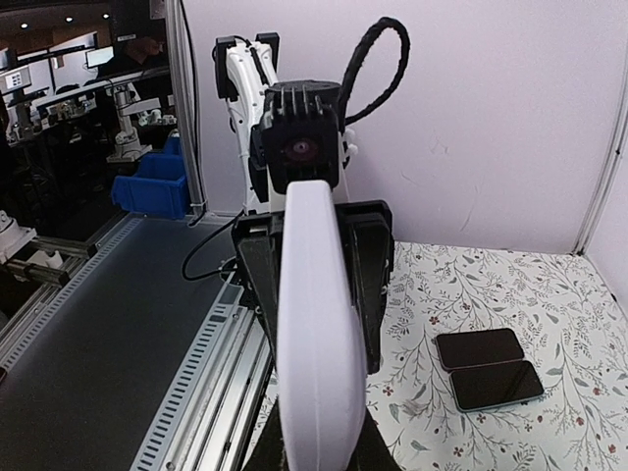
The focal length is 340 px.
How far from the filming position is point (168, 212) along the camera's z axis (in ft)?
2.683

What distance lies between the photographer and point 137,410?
383mm

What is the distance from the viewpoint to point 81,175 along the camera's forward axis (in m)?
3.019

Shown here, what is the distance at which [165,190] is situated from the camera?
2.536 ft

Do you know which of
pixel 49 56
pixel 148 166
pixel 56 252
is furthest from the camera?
pixel 49 56

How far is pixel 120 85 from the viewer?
68.5cm

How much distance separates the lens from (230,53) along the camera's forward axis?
1.334 ft

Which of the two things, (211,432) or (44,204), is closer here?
(211,432)

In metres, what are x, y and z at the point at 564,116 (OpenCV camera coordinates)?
(0.553, -0.260, 0.569)

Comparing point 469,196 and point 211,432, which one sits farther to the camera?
point 469,196

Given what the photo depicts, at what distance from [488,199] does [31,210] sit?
3608mm

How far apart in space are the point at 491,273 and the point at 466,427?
0.359 m

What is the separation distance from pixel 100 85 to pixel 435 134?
78.1 cm

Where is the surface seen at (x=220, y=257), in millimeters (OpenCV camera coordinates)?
(-202, 52, 690)

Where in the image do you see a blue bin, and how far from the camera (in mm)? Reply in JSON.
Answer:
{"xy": [153, 186], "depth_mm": 774}

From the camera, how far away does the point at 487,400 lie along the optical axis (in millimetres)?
388

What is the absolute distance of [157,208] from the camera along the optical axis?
0.818 meters

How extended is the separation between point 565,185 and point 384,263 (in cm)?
75.6
